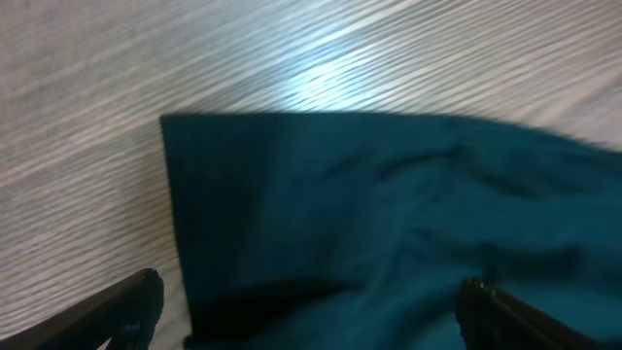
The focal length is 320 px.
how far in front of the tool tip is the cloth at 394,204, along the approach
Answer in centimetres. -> 11.3
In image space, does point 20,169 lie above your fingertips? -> yes
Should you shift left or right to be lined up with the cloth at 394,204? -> right
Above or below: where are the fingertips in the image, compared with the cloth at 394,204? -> below
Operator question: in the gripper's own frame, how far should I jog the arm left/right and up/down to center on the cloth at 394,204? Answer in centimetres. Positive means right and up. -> 5.6, -3.9
